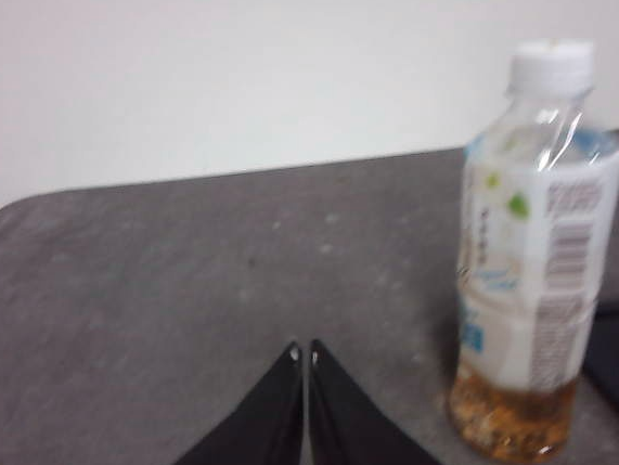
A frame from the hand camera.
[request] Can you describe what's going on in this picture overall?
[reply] A clear plastic bottle with a white cap and a mostly white label stands on a dark grey surface, with some amber-coloured liquid at the bottom. The dark tips of a gripper reach in from the lower edge, and a plain pale wall fills the background.
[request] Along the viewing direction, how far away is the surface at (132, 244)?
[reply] It's about 0.537 metres away.
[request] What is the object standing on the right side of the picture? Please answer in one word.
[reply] Bottle
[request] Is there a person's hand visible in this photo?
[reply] No, there isn't.
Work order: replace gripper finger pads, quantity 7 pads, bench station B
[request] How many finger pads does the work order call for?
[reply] 7 pads
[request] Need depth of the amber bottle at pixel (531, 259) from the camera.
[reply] That's 0.211 metres.
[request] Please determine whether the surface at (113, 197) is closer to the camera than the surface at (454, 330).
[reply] No.
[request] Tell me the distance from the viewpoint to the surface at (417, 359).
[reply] The camera is 0.342 metres from the surface at (417, 359).
